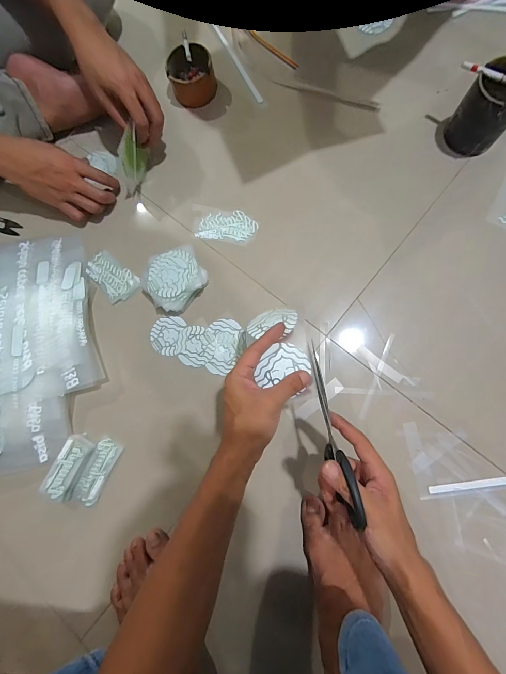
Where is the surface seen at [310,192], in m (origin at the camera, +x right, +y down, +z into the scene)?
(0.101, -0.253, 0.533)

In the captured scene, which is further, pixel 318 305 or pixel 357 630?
pixel 318 305

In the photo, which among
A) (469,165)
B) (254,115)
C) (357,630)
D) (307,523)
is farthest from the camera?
(254,115)

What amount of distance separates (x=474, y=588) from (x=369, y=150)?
68.6cm

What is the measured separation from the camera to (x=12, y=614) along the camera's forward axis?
1.634 feet

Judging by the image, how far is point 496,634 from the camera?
403mm

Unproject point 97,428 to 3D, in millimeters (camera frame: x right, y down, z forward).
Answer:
(-259, 152, 507)

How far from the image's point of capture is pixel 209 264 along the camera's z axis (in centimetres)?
53.2

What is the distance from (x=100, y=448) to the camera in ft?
1.619

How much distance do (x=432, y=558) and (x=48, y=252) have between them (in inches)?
31.00

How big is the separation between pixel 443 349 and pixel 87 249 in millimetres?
626

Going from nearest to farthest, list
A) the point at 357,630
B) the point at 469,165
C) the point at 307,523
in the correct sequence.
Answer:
the point at 357,630
the point at 307,523
the point at 469,165

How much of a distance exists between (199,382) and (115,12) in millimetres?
780

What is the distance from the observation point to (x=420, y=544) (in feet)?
1.419

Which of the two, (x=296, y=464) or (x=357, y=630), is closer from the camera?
(x=357, y=630)

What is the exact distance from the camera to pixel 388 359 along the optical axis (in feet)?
1.572

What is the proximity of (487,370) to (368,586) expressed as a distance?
0.349 meters

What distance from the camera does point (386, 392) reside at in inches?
18.56

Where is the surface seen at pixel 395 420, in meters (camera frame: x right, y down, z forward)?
(0.217, 0.127, 0.464)

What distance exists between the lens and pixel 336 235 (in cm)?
51.1

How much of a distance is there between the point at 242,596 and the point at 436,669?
0.260 meters

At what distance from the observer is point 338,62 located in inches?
22.13
